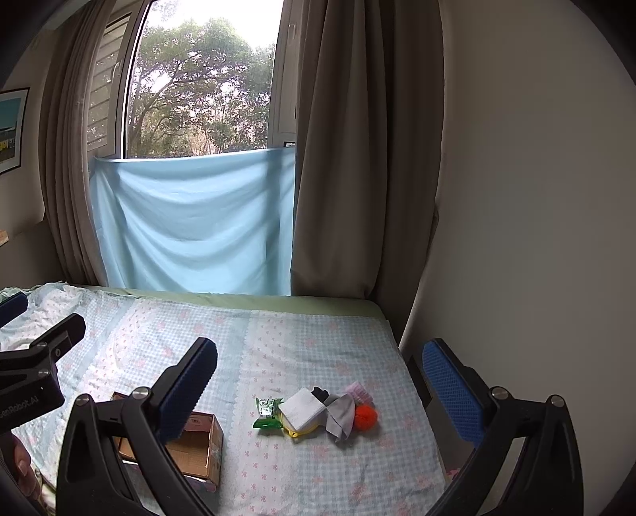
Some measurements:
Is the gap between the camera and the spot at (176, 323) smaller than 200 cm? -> yes
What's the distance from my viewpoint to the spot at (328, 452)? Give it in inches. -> approx. 19.0 in
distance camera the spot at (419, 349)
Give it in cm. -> approx. 96.3 cm
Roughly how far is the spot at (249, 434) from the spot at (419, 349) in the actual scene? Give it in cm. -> approx. 77.2 cm
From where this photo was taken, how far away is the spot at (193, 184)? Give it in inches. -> approx. 40.1 in
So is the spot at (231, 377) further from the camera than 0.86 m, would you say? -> no
